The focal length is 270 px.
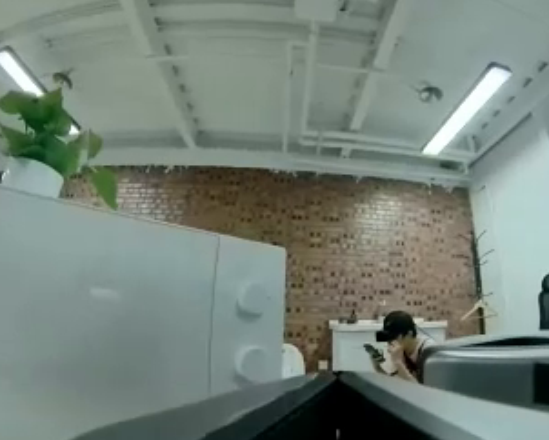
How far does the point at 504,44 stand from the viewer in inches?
62.17

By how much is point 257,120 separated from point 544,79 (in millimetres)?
2958

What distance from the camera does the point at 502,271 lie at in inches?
88.07

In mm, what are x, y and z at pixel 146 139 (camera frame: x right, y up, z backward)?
(-1598, 991, -3375)

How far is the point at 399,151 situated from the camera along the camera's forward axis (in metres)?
2.785

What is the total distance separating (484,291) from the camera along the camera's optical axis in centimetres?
248.3

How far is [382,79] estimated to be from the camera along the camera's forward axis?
2.287 metres

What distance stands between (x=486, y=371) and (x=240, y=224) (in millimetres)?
2886

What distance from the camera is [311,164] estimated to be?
306.3 centimetres

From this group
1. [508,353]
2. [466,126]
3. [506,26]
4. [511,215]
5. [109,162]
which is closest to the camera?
[508,353]

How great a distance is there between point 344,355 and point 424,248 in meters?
1.519

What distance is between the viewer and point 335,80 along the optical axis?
2410mm

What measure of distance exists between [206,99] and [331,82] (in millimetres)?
1280

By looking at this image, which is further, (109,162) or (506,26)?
(109,162)

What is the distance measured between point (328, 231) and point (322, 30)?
191.2cm

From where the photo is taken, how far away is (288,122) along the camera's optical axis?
8.358 feet

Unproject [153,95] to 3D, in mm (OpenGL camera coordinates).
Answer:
(-1279, 1272, -2762)

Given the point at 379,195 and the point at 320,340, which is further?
the point at 379,195

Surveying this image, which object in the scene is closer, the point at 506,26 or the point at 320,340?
the point at 506,26

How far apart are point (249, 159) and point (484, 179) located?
280.6cm

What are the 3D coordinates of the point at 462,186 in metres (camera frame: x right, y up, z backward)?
(2.401, 0.485, -3.014)

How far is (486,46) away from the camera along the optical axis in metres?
1.658

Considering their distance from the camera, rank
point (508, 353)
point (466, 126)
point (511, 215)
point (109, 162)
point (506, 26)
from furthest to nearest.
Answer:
point (109, 162)
point (466, 126)
point (511, 215)
point (506, 26)
point (508, 353)
